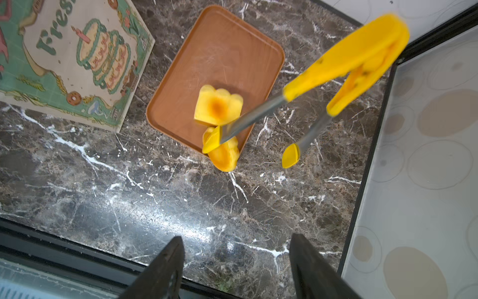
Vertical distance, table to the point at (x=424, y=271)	107 mm
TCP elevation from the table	290 mm
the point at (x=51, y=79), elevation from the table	154 mm
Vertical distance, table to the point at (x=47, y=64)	163 mm
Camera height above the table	388 mm
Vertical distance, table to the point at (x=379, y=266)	31 mm
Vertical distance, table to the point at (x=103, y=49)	105 mm
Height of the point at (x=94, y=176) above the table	0 mm
